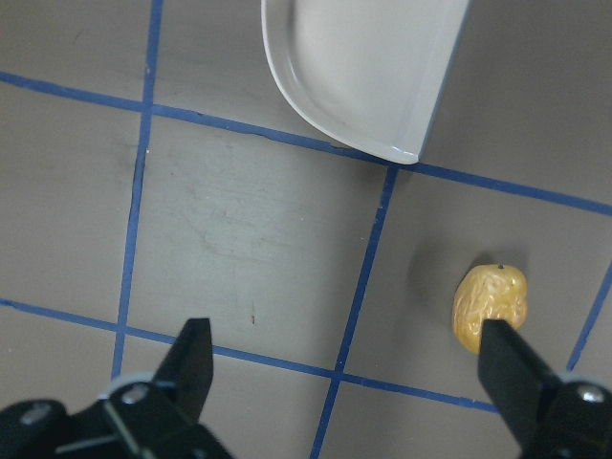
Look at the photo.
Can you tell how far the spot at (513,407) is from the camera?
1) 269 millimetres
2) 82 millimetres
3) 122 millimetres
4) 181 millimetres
3
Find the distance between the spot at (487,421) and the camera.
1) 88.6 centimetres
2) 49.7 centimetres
2
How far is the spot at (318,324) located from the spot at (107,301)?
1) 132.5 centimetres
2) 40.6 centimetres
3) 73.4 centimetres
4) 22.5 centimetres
4
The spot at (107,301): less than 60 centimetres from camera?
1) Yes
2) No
1
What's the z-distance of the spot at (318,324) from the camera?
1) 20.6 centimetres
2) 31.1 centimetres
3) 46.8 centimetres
3
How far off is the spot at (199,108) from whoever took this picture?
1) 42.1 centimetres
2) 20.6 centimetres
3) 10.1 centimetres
1
